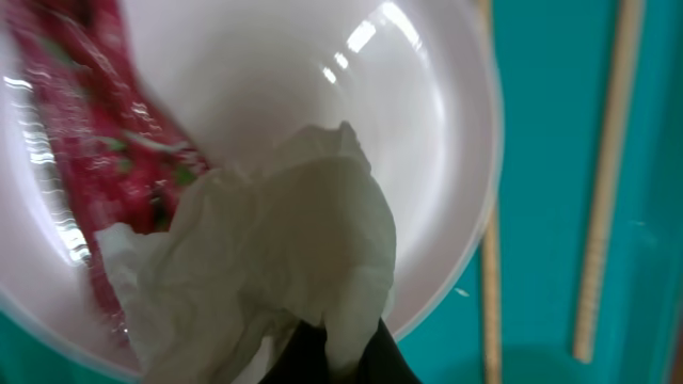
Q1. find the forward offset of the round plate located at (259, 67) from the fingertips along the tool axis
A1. The round plate is 6.2 cm ahead.

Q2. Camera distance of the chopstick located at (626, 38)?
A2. I'd say 14.2 cm.

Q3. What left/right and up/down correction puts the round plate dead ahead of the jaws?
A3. The move is 2.9 cm left and 5.8 cm up.

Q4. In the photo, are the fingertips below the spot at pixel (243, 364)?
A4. No.

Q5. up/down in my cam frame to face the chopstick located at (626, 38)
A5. Up, in its own frame.

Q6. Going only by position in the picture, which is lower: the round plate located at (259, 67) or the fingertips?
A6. In the picture, the fingertips appear lower than the round plate located at (259, 67).

